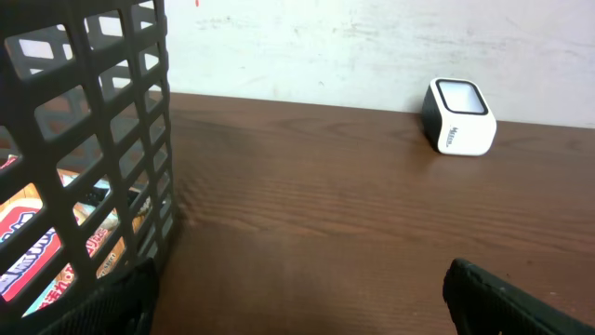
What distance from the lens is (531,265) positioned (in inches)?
12.16

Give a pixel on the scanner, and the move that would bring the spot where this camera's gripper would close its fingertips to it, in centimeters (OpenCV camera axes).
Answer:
[459,117], offset (23.9, -10.9, 35.3)

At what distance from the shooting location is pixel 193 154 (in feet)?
1.413

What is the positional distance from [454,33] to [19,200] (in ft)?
2.016

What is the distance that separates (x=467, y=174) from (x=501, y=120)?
254 mm

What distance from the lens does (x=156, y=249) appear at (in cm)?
24.8

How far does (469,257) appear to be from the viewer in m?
0.313

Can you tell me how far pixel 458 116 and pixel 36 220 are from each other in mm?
485

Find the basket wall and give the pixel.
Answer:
(93, 140)

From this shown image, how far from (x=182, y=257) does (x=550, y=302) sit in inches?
13.57

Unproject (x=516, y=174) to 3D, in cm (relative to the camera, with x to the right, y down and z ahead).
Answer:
(32.2, 1.0, 44.4)

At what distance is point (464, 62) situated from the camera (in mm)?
544

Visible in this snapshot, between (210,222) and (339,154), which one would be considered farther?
(339,154)

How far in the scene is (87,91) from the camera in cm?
12.7

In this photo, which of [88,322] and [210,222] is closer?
[88,322]

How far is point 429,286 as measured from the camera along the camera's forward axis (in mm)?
281

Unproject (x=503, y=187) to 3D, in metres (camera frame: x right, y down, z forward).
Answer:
(0.283, 0.027, 0.416)

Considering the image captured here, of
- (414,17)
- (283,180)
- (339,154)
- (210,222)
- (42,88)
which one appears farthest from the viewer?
(414,17)

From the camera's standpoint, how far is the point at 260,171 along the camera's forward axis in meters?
0.407
